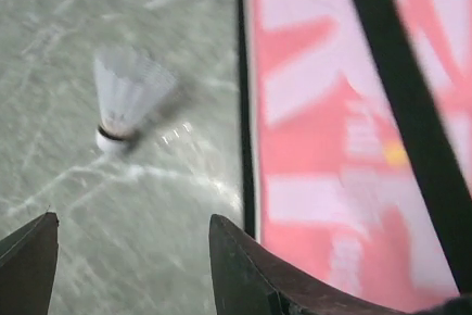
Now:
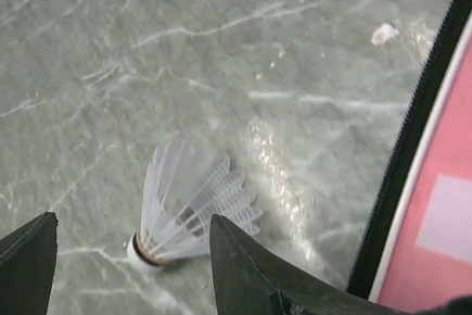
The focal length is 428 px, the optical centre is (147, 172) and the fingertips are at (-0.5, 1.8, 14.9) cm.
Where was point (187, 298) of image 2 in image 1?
[149, 160]
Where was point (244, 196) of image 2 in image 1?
[164, 70]
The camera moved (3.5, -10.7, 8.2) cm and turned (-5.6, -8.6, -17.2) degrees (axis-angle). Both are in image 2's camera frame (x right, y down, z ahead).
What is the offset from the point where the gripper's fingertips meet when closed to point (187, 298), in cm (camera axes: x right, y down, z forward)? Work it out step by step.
Match in image 1: (149, 160)
Lens distortion: small
Without the rotation = (149, 160) rotated by (5.6, 8.6, 17.2) degrees = (223, 129)
Parallax in y = 129 - 298 = -169 px
Pixels from centre = 129 - 172 = -43 px
Depth = (focal length * move down - pixels from centre * move ahead) / parallax = (428 * (-10.7) - (-43) * 8.2) / (-169) = (-4579.6 - (-352.6)) / (-169) = -4227 / (-169) = 25.0 cm
Right of the camera = (x - centre x) * depth / focal length = (187 - 147) * 25.0 / 428 = 2.3 cm
Down from the camera = (y - centre y) * depth / focal length = (298 - 172) * 25.0 / 428 = 7.4 cm
Offset = (right, down, depth) - fingertips = (2.3, 7.4, 25.0) - (-0.5, 1.8, 14.9) = (2.8, 5.6, 10.1) cm
Between the fingers? no
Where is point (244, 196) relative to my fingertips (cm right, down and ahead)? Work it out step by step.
Match in image 1: (164, 70)
Lens distortion: small
Without the rotation = (164, 70) rotated by (5.6, 8.6, 17.2) degrees = (267, 42)
Parallax in y = 42 - 196 = -154 px
Pixels from centre = 42 - 172 = -130 px
Depth = (focal length * move down - pixels from centre * move ahead) / parallax = (428 * (-10.7) - (-130) * 8.2) / (-154) = (-4579.6 - (-1066)) / (-154) = -3513.6 / (-154) = 22.8 cm
Right of the camera = (x - centre x) * depth / focal length = (244 - 147) * 22.8 / 428 = 5.2 cm
Down from the camera = (y - centre y) * depth / focal length = (196 - 172) * 22.8 / 428 = 1.3 cm
Offset = (right, down, depth) - fingertips = (5.2, 1.3, 22.8) - (-0.5, 1.8, 14.9) = (5.7, -0.5, 7.9) cm
Between the fingers? no
